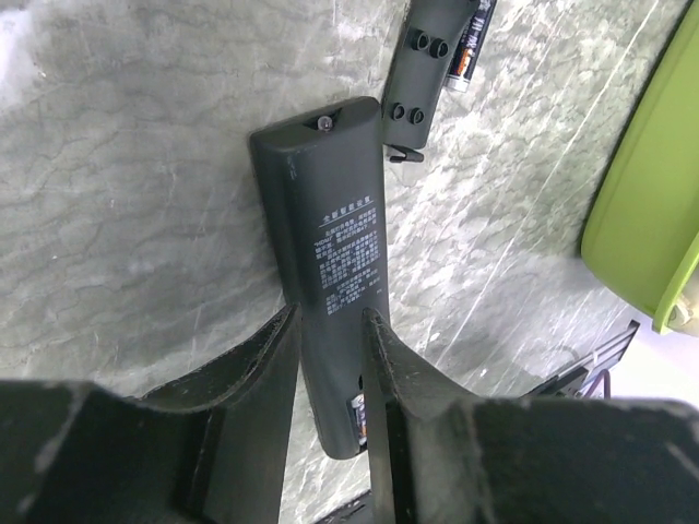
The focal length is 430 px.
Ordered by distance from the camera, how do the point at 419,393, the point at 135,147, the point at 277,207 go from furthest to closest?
the point at 277,207, the point at 135,147, the point at 419,393

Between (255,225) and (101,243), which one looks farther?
(255,225)

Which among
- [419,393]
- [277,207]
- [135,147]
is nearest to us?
[419,393]

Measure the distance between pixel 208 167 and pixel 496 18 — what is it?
5.26 inches

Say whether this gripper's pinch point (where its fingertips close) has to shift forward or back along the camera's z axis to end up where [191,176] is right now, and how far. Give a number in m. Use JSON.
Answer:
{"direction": "back", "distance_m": 0.023}

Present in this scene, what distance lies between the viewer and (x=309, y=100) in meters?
0.138

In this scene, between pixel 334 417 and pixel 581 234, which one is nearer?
pixel 334 417

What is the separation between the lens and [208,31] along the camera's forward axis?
0.111 meters

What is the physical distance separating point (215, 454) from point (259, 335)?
58 mm

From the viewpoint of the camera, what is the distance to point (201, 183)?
0.423ft

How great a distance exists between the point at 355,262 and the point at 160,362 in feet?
0.257

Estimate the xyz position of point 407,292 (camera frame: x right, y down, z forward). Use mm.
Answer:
(31, 14, 225)

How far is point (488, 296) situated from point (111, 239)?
0.234 metres

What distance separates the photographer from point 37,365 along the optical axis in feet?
0.403

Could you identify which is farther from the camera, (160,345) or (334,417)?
(334,417)

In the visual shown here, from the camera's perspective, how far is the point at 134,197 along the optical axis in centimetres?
11.8

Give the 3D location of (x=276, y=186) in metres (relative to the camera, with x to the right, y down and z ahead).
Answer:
(-0.022, -0.024, 0.130)

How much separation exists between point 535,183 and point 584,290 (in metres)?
0.214

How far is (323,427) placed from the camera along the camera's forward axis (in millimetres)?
216

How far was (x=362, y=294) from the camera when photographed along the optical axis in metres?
0.175

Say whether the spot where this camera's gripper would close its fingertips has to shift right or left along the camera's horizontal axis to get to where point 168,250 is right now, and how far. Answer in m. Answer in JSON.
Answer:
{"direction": "left", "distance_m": 0.050}

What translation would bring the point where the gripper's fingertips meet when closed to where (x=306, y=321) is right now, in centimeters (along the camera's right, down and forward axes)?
(-1.0, 0.4, 1.7)

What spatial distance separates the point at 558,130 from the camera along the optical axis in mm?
246

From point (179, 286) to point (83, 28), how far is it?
75 millimetres

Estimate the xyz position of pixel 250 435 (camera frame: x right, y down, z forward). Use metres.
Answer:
(-0.017, 0.029, 0.073)

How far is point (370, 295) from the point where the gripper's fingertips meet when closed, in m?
0.033

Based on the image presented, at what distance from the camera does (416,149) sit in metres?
0.170
